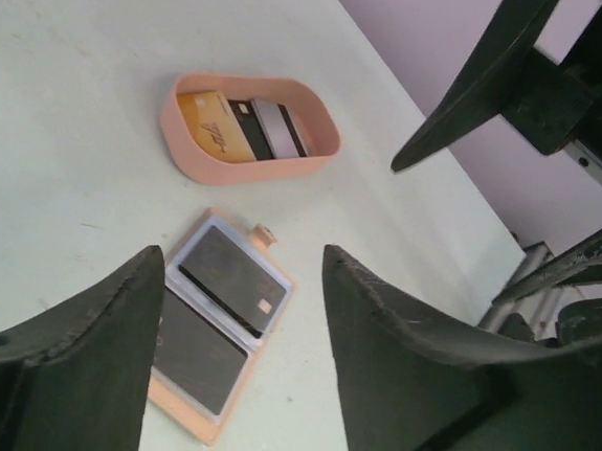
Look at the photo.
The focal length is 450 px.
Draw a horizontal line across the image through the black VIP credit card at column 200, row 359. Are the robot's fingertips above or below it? above
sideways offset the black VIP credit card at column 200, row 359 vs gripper left: 3.1 cm
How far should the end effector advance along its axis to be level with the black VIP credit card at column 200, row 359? 3.4 cm
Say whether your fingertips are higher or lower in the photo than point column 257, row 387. higher
